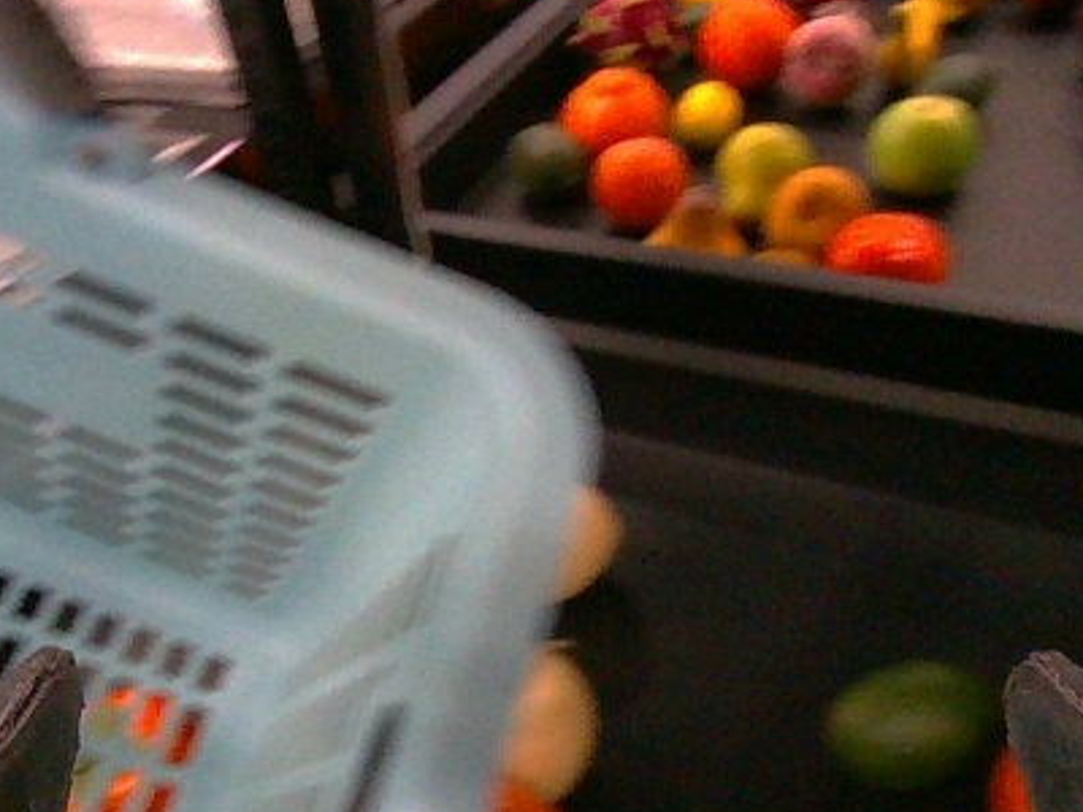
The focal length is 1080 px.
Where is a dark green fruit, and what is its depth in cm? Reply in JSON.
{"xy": [913, 721], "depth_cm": 50.7}
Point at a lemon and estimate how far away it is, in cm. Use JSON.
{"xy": [708, 109], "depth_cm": 105.0}
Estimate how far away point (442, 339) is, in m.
0.25
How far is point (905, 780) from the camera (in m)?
0.51
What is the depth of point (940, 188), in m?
0.93
